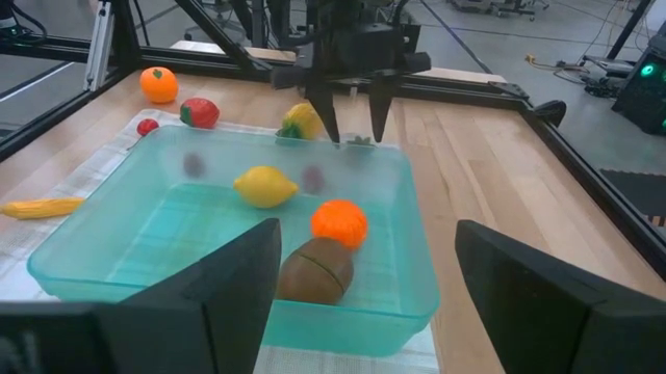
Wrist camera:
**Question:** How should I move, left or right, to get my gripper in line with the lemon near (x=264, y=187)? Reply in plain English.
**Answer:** From the hand's current position, the lemon near (x=264, y=187) is to the left.

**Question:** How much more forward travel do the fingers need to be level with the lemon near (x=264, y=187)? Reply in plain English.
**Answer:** For the fingertips to be even with the lemon near (x=264, y=187), the arm must advance 21.1 cm.

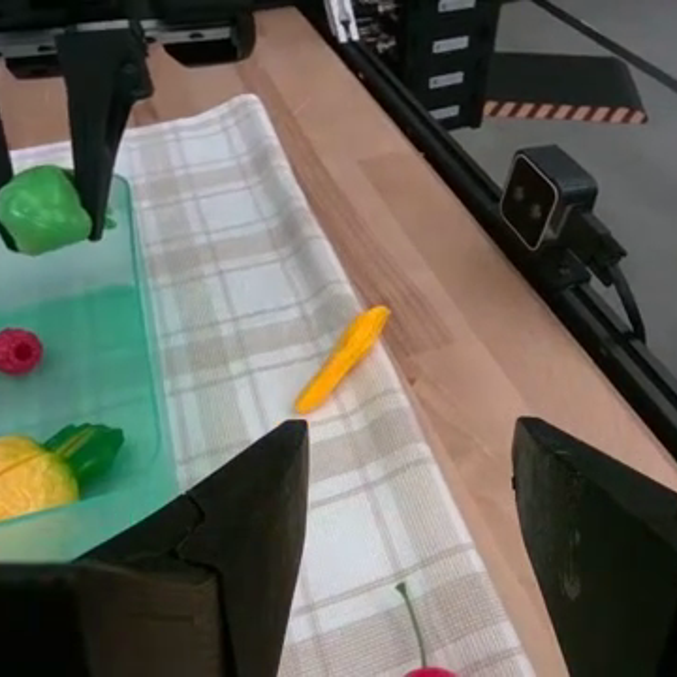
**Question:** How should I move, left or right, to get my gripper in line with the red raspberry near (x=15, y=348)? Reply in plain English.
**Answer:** From the hand's current position, the red raspberry near (x=15, y=348) is to the left.

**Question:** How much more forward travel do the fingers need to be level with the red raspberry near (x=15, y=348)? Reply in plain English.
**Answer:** For the fingertips to be even with the red raspberry near (x=15, y=348), the arm must advance 17.7 cm.

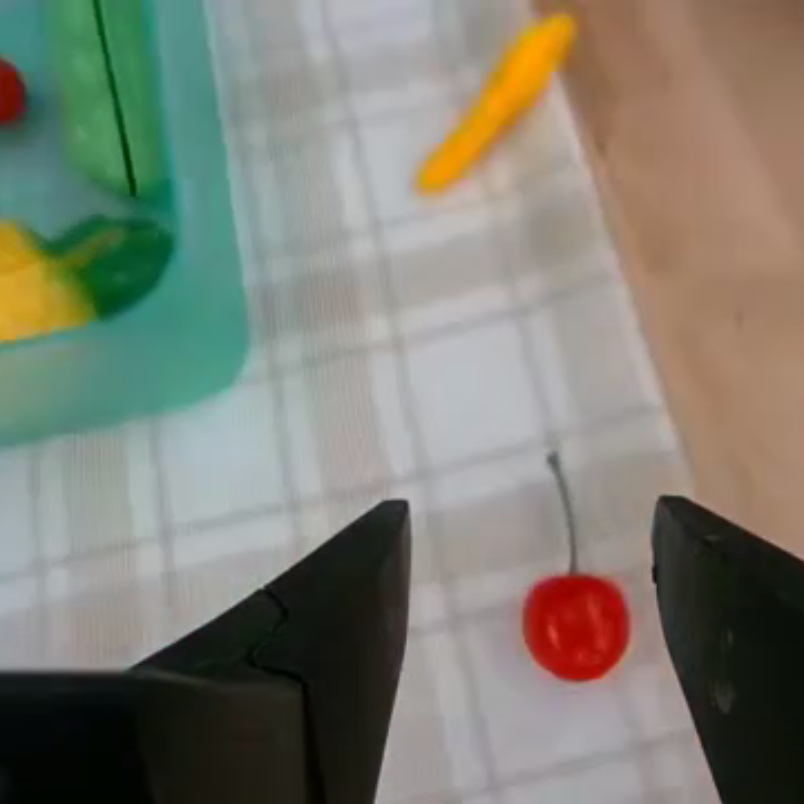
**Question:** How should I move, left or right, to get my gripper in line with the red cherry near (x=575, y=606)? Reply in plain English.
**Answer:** From the hand's current position, the red cherry near (x=575, y=606) is to the right.

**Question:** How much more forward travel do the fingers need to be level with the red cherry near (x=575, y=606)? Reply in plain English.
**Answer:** For the fingertips to be even with the red cherry near (x=575, y=606), the arm must advance 4.7 cm.

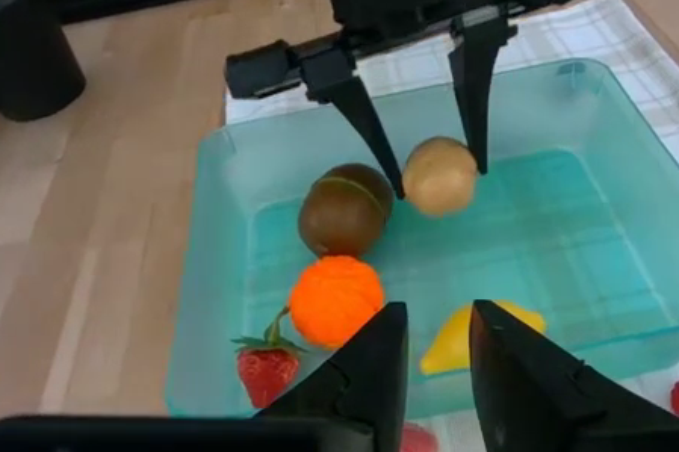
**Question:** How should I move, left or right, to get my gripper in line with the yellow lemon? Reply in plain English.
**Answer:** From the hand's current position, the yellow lemon is to the right.

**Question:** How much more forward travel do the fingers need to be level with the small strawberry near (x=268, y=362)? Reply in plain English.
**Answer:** For the fingertips to be even with the small strawberry near (x=268, y=362), the arm must advance 11.3 cm.

